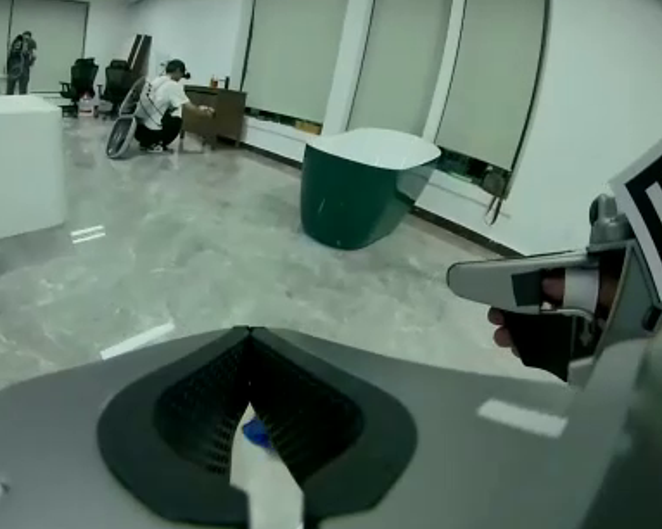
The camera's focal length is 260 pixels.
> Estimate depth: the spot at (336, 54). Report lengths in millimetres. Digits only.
2268
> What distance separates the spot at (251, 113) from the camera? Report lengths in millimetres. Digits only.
2995
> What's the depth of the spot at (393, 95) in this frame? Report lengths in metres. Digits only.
2.268
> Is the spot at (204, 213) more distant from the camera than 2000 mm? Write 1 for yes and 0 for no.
0
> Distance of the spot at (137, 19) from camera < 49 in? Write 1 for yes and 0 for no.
0
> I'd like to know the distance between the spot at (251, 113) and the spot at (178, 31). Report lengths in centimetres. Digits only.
227.1
